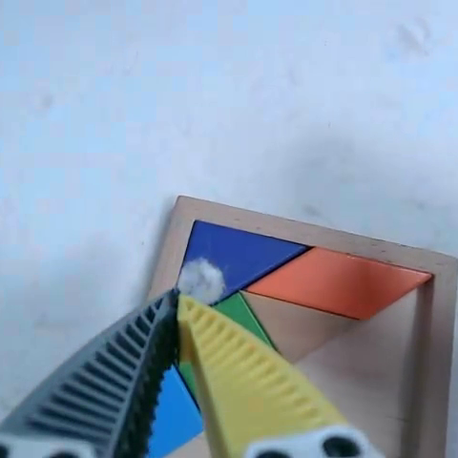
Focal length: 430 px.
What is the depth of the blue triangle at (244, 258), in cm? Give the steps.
Physical span ≈ 2.5 cm
Edge pixels: (237, 291), (250, 233)
Apparent span = sqrt((250 - 237)^2 + (291 - 233)^2) = 59 px
Depth = focal length * physical span / apparent span = 430 * 2.5 / 59 = 18.2 cm
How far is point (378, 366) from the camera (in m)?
0.17
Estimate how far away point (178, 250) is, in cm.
17.9
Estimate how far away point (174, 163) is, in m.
0.20
